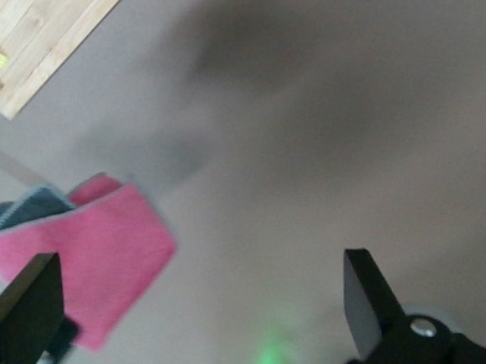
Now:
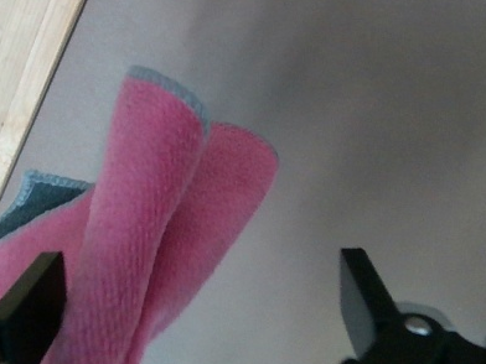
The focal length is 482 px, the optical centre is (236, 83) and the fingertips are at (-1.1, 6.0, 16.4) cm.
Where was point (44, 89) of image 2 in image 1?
[89, 33]
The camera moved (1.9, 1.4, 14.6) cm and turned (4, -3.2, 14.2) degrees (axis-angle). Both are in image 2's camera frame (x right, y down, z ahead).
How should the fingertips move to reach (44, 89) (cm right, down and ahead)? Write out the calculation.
Match in image 1: (89, 33)
Lens distortion: small
Corrected for the turn = (89, 33) rotated by (-4, 3.2, -14.2) degrees = (115, 101)
Disparity in x = 115 - 44 = 71 px
Pixels from centre = 115 - 236 = -121 px
Depth = (focal length * move right - pixels from centre * move ahead) / disparity = (482 * 1.9 - (-121) * 14.6) / 71 = (915.8 - (-1766.6)) / 71 = 2682.4 / 71 = 37.8 cm
Right of the camera = (x - centre x) * depth / focal length = (44 - 236) * 37.8 / 482 = -15.1 cm
Down from the camera = (y - centre y) * depth / focal length = (89 - 83) * 37.8 / 482 = 0.5 cm
From the fingertips = (right, down, depth) - fingertips = (-15.1, 0.5, 37.8) - (-1.1, 6.0, 16.4) = (-14.0, -5.5, 21.4) cm
Between the fingers? no
